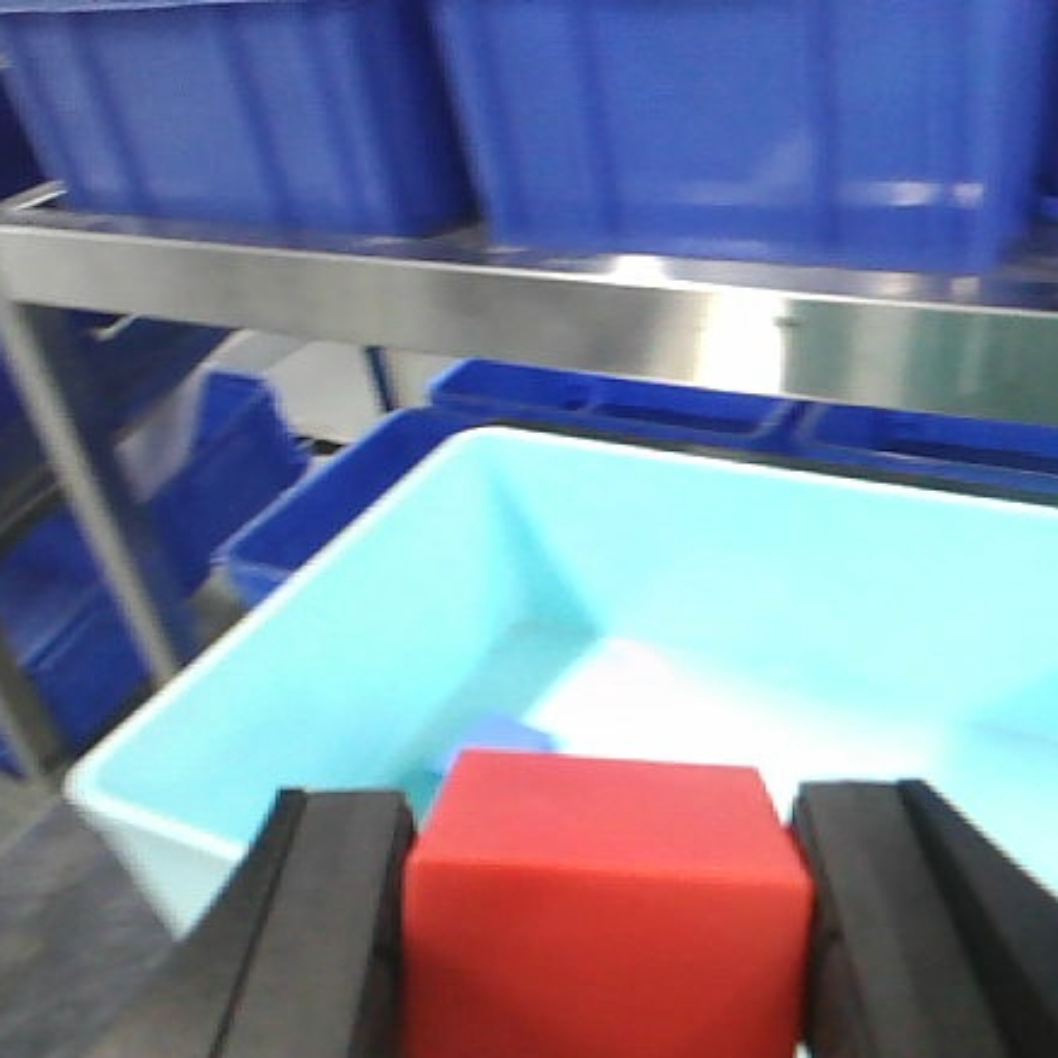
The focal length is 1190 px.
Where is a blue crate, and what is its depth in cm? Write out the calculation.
Pixel: (771, 131)
Edge pixels: (467, 135), (1039, 135)
Size in pixels = 1039 - 467 = 572 px
Real size ≈ 32.6 cm
Depth = focal length · real size / size in pixels = 1190 · 32.6 / 572 = 67.8 cm
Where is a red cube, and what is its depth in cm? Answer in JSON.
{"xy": [609, 911], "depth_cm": 9.8}
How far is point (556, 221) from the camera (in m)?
0.730
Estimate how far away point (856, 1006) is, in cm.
8.1
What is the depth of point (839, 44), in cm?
60.2
